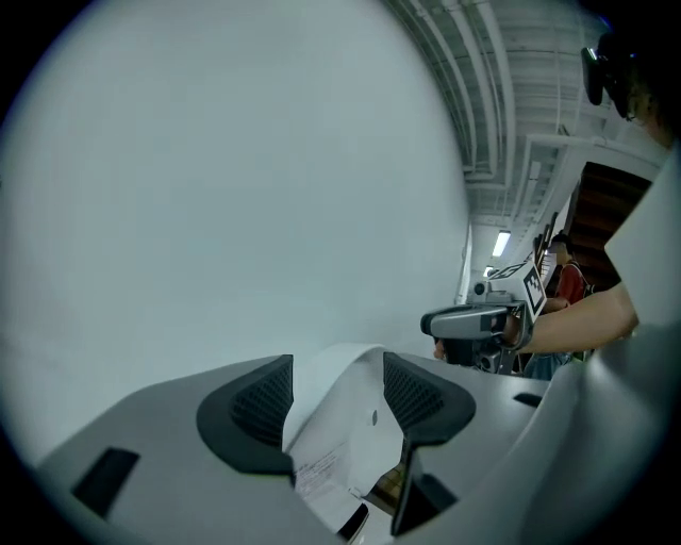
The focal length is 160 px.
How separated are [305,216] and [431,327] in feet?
0.701

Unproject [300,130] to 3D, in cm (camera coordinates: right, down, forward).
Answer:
(-5.6, -20.6, 18.4)

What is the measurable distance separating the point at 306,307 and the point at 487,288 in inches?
10.89

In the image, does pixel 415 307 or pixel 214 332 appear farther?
pixel 415 307

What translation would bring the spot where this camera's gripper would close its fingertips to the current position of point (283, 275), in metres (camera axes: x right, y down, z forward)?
(-0.085, -0.050, 0.106)

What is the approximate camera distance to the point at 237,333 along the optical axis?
18.2 cm

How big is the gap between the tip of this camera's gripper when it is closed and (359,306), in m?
0.242

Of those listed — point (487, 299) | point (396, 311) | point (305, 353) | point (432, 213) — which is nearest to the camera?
point (487, 299)

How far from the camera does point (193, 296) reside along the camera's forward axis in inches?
5.53

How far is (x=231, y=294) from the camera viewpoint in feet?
0.562

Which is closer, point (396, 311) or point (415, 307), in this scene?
point (396, 311)

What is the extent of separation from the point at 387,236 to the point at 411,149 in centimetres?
32.3

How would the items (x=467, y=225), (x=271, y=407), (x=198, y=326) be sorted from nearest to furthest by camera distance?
(x=271, y=407) → (x=198, y=326) → (x=467, y=225)

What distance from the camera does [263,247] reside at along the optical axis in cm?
19.0

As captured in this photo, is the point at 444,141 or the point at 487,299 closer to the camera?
the point at 487,299

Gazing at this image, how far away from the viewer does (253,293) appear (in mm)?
191

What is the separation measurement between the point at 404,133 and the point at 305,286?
0.522 meters

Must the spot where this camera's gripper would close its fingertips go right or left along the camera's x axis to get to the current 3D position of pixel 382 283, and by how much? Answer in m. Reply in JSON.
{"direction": "right", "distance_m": 0.101}

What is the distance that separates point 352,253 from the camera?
30.5 cm

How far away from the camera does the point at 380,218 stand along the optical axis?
34.9cm

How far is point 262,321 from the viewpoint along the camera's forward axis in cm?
20.4

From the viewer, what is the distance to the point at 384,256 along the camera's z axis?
1.268 ft

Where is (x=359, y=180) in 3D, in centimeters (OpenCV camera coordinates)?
(3.7, -17.7, 28.2)

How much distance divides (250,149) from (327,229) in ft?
0.509

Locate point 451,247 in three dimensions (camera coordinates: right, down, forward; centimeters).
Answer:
(85.0, -19.3, 107.1)

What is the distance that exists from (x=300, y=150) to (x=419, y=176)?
1.526 ft

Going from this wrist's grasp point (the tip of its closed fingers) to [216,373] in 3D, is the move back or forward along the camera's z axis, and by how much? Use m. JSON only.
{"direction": "back", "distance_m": 0.055}
